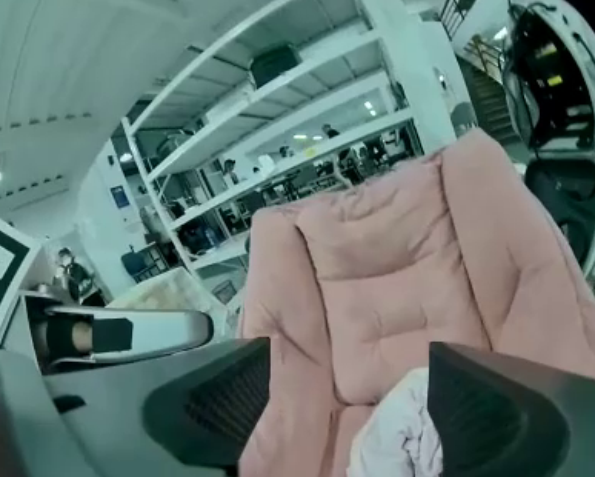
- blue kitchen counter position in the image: No blue kitchen counter visible
- the chair at (386, 260) z distance from camera (centimetres): 46.6
